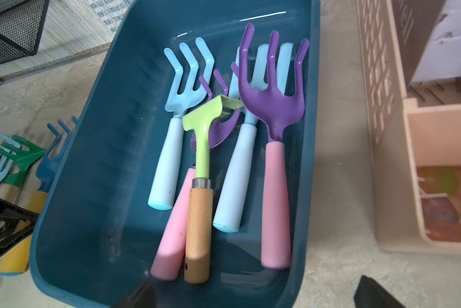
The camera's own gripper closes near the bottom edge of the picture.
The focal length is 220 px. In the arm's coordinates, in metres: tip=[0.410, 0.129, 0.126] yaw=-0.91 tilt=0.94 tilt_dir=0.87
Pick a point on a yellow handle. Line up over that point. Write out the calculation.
Yellow handle: at (14, 264)
Spot straight below the gripper: (274, 293)
Error right in the image: about -0.350 m
Error up in the image: about 0.022 m
Image right, in the arm's axes = (cos(yaw), sin(yaw)) = (cos(-0.91), sin(-0.91)) = (0.614, -0.790)
Image up, in the arm's axes = (-sin(yaw), cos(yaw)) = (0.790, 0.614)
Move = error right * image right + error up * image up = -0.350 * (0.614, -0.790) + 0.022 * (0.790, 0.614) = (-0.198, 0.290) m
Goal = tip + move = (0.410, 0.129) + (-0.198, 0.290) = (0.212, 0.419) m
Distance to move = sqrt((-0.198)^2 + 0.290^2) = 0.351 m
Lined up before the move (within 0.02 m)? 0.351 >= 0.02, so no
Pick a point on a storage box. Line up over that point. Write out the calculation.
Storage box: at (432, 125)
Spot straight below the gripper: (274, 293)
Error right in the image: about 0.095 m
Error up in the image: about 0.080 m
Image right, in the arm's axes = (cos(yaw), sin(yaw)) = (cos(-0.91), sin(-0.91)) = (0.614, -0.790)
Image up, in the arm's axes = (-sin(yaw), cos(yaw)) = (0.790, 0.614)
Move = error right * image right + error up * image up = 0.095 * (0.614, -0.790) + 0.080 * (0.790, 0.614) = (0.122, -0.026) m
Goal = tip + move = (0.410, 0.129) + (0.122, -0.026) = (0.532, 0.103) m
Distance to move = sqrt(0.122^2 + (-0.026)^2) = 0.125 m
Lined up before the move (within 0.02 m)? 0.125 >= 0.02, so no
